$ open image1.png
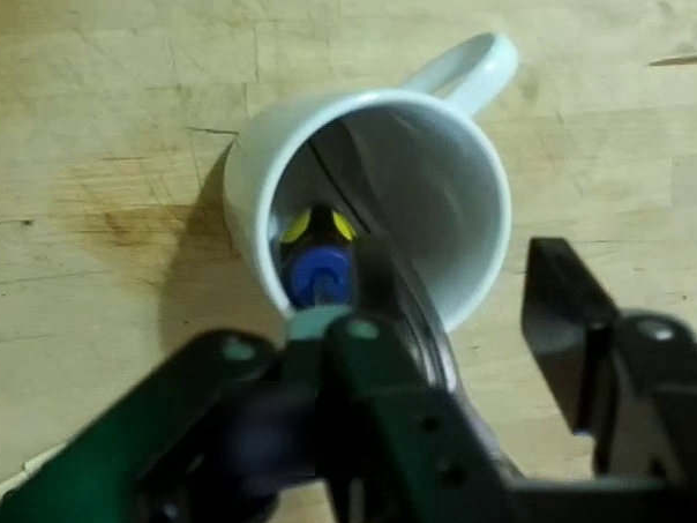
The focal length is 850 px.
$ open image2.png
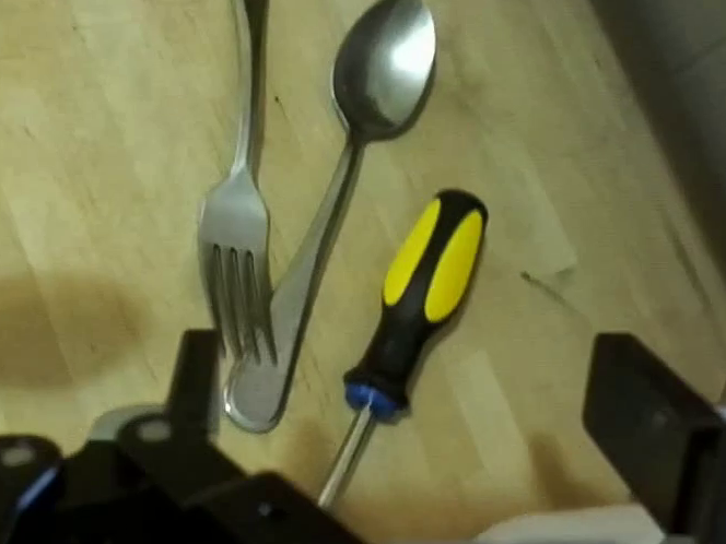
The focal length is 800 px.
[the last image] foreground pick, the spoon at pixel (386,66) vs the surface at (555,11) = The spoon at pixel (386,66)
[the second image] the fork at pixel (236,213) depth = 29 centimetres
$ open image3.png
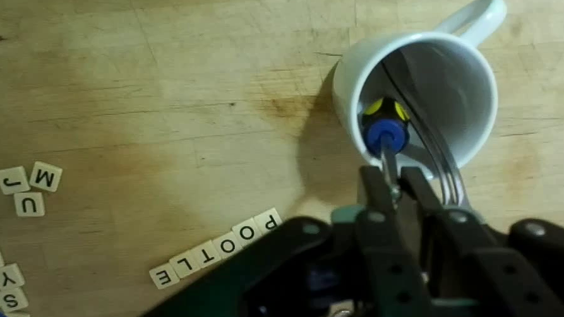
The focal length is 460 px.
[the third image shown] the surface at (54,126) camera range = 34 centimetres
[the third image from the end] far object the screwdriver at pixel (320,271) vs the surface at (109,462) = The screwdriver at pixel (320,271)
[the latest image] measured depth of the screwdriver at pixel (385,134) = 24 centimetres
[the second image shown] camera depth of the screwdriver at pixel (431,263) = 29 centimetres
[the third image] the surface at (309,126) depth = 35 centimetres
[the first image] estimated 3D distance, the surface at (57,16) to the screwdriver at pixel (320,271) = 15 centimetres
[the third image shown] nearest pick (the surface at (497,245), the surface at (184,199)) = The surface at (497,245)
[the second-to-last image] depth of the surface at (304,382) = 29 centimetres
